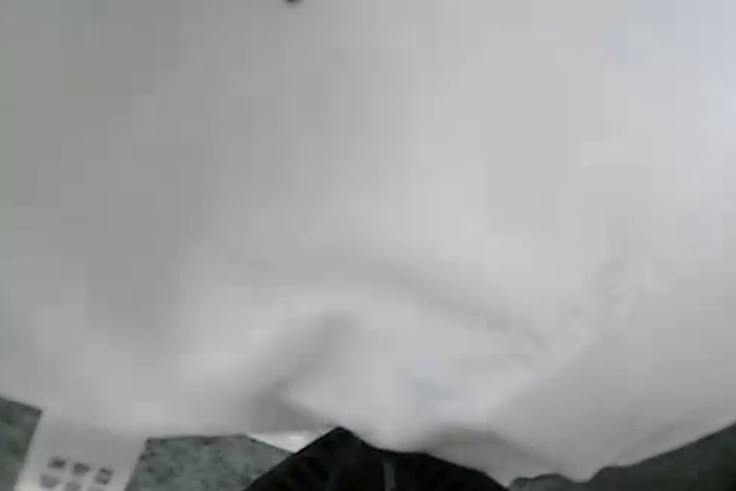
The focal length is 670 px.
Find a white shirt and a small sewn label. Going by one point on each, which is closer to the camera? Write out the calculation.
White shirt: pixel (455, 221), depth ≈ 11.3 cm
Small sewn label: pixel (78, 472), depth ≈ 13.5 cm
Depths: 11.3 < 13.5
Closer to the camera: white shirt
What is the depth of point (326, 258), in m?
0.117
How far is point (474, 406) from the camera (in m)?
0.125
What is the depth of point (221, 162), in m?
0.112
